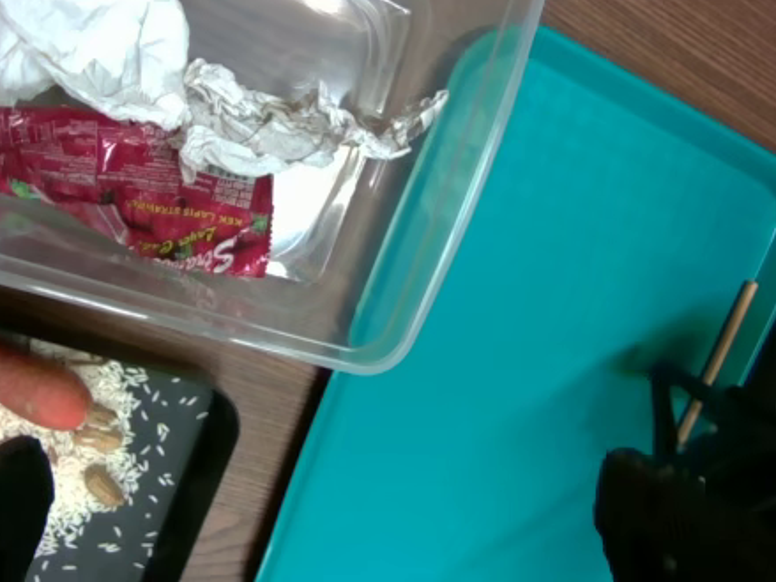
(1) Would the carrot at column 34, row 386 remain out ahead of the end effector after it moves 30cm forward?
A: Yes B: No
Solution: B
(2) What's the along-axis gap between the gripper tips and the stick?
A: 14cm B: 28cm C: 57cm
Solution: B
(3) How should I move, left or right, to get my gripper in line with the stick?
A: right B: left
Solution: A
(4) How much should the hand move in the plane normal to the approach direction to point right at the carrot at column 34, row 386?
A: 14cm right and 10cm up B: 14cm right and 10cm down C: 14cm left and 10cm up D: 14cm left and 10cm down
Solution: D
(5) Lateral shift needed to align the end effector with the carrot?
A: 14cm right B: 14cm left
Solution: B
